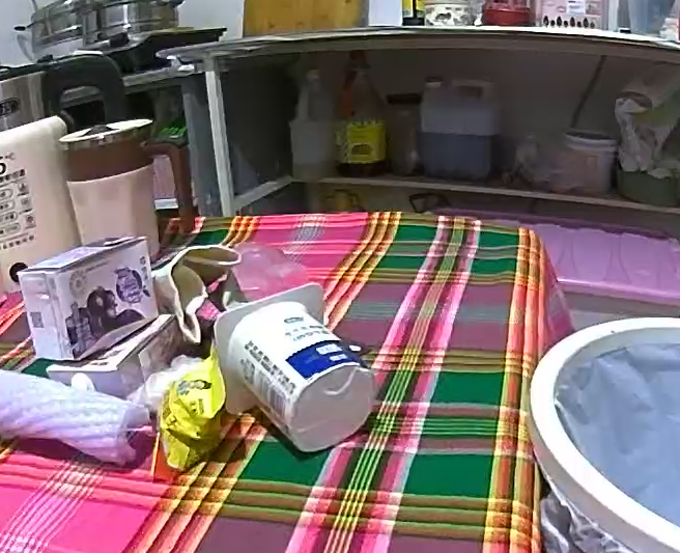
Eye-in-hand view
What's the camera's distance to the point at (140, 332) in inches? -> 14.3
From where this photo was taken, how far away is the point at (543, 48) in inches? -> 40.0
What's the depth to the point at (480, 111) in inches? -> 50.9
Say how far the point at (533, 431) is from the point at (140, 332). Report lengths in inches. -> 8.9
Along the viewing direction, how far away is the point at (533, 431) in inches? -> 11.1
